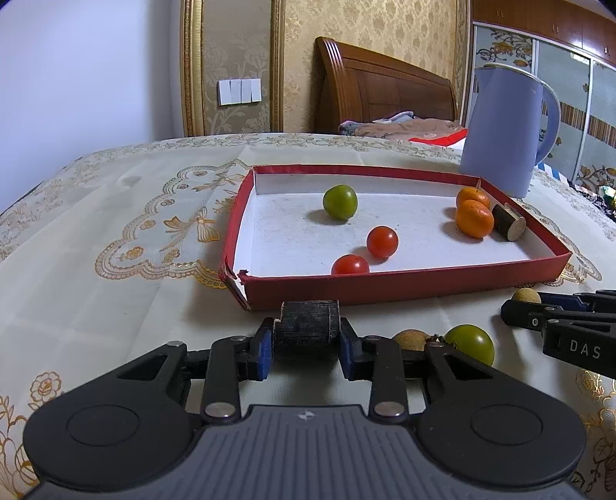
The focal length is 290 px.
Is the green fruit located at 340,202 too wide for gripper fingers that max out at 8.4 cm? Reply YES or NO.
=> NO.
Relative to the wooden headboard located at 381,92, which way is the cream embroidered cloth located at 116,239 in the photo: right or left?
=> Left.
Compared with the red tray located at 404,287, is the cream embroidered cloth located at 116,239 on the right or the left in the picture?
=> Left.
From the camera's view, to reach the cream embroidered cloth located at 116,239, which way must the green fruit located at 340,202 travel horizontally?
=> Left.
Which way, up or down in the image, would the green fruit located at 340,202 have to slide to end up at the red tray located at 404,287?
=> Down.
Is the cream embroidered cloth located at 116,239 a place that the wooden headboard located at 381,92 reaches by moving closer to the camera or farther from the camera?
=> Closer.
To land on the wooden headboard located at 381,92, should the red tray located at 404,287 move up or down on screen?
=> Up.
